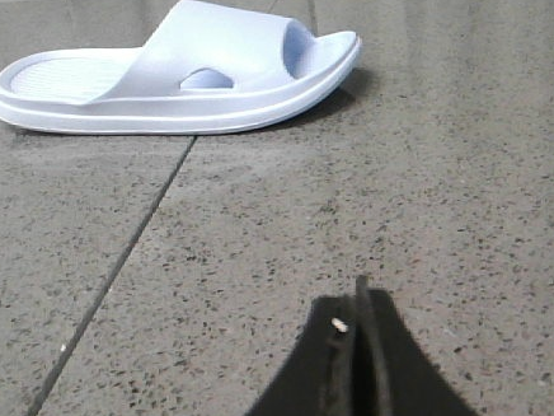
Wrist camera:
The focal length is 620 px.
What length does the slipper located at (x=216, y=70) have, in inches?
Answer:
I make the slipper located at (x=216, y=70) about 9.1 inches.
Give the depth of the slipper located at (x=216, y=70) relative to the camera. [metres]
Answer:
Its depth is about 0.366 metres.
